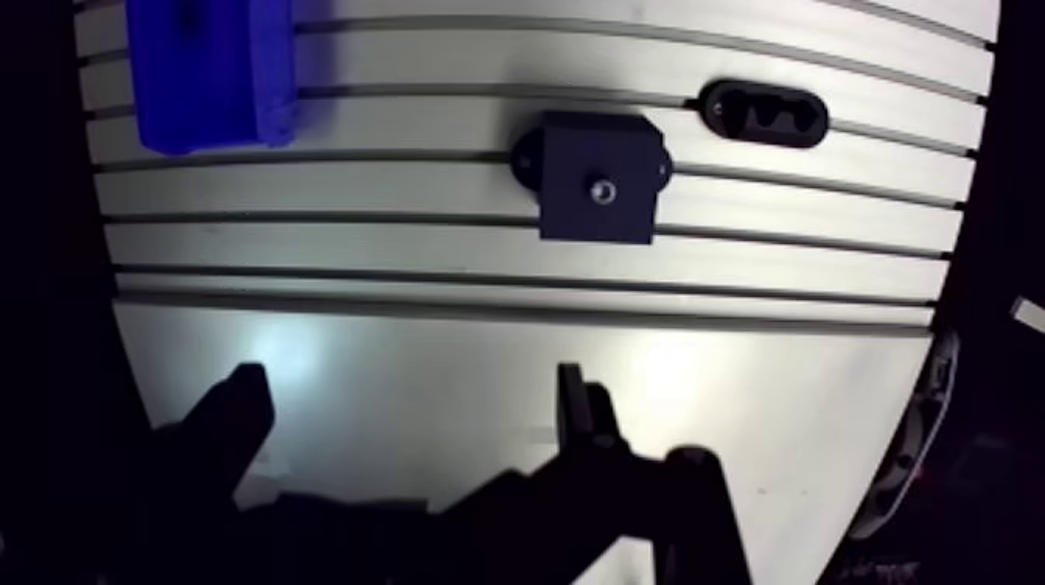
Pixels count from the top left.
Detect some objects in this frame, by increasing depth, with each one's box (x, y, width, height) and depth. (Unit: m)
1. dark blue square block: [538, 112, 134, 132], 0.363 m
2. black oval plastic part: [697, 79, 132, 69], 0.393 m
3. blue plastic bin: [126, 0, 169, 154], 0.395 m
4. black oval plastic part: [510, 128, 34, 65], 0.415 m

